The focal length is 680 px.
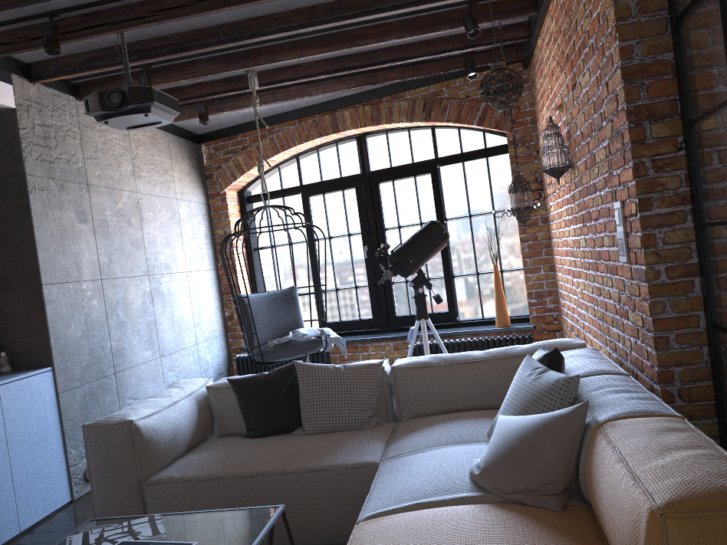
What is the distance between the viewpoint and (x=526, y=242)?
220 inches

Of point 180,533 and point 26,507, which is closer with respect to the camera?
point 180,533

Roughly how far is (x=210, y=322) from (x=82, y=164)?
2306mm

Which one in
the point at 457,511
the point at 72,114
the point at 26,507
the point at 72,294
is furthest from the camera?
the point at 72,114

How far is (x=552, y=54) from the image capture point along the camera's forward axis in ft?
13.8

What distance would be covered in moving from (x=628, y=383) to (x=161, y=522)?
1.75 meters

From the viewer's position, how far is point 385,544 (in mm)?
1980

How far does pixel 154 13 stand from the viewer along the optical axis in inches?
140

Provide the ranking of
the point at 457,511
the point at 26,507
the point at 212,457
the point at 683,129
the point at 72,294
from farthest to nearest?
the point at 72,294
the point at 26,507
the point at 212,457
the point at 683,129
the point at 457,511

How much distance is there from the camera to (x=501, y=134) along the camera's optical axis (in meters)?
5.84

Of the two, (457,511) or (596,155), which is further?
(596,155)

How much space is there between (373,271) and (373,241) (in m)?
0.30

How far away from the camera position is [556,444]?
2.18 meters

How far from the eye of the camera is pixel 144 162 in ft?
18.6

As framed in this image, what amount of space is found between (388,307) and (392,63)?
241 cm

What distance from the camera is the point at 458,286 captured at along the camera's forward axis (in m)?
44.0

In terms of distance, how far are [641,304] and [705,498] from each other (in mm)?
1382

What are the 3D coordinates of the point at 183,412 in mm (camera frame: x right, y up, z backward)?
(-932, -723, -3500)

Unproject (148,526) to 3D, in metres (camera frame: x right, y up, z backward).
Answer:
(-0.72, -0.85, -2.25)

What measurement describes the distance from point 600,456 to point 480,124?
4114 mm

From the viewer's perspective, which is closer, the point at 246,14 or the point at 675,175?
the point at 675,175

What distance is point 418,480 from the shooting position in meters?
2.45

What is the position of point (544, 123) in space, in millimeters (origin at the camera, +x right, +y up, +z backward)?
(1305, 1080, -4952)
